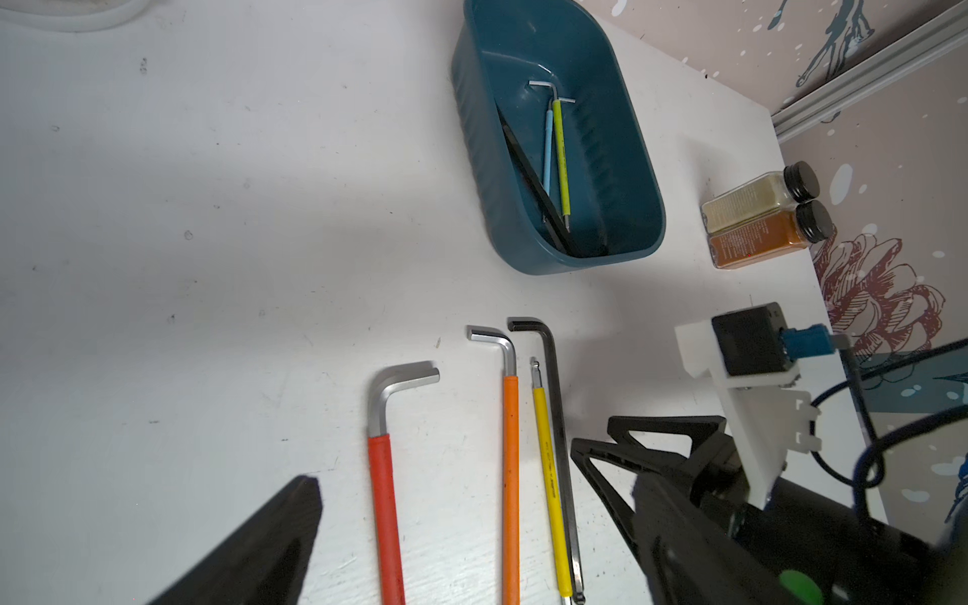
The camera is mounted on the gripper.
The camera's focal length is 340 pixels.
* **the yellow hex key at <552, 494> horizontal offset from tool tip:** right by 57 mm
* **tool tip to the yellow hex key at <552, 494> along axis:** 107 mm
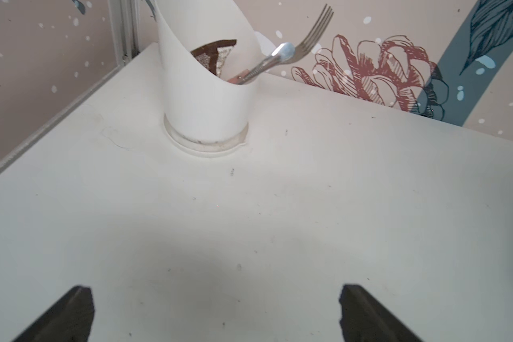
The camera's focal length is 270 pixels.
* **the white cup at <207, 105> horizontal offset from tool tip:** left by 11 mm
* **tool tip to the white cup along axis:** 211 mm
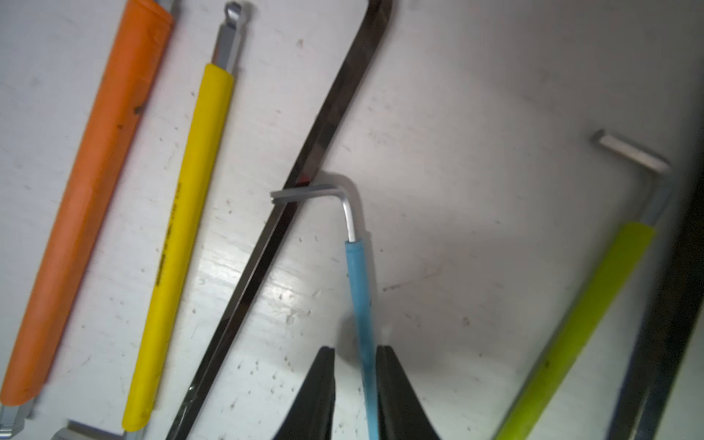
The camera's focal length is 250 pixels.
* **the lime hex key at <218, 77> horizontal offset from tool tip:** left by 44 mm
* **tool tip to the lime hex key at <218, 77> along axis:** 29 mm
